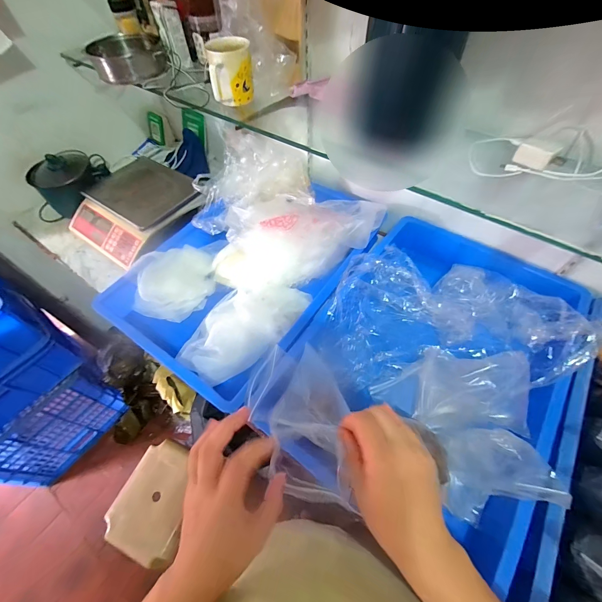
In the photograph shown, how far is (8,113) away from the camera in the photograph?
2.911ft

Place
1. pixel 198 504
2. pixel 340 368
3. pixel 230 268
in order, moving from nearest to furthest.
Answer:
pixel 198 504
pixel 340 368
pixel 230 268

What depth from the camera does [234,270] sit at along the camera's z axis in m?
0.74

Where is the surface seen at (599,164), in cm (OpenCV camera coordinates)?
(45.4, -20.7, 45.2)

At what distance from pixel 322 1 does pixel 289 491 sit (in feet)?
2.62

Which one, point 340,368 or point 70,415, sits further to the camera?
point 70,415

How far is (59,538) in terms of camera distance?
1027 mm

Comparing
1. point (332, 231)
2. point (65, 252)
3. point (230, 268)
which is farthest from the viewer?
point (65, 252)

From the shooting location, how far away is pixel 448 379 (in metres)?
0.56

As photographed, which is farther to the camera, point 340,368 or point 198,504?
point 340,368

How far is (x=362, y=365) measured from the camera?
0.57 meters

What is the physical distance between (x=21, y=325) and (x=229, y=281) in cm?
58.8

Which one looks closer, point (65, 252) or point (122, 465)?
point (65, 252)

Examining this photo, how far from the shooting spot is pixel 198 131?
1.01 meters

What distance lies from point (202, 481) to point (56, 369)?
37.87 inches

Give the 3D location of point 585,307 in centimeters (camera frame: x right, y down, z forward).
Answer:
(49.0, 1.1, 51.2)

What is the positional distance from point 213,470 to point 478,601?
22.5 centimetres

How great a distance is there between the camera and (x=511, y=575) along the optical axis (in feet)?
1.24

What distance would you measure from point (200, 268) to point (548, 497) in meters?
0.76

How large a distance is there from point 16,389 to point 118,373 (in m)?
0.39

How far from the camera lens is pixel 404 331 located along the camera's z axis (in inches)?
23.98

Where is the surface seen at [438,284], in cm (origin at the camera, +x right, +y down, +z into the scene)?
(29.6, -3.6, 63.8)

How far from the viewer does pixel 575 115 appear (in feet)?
1.48
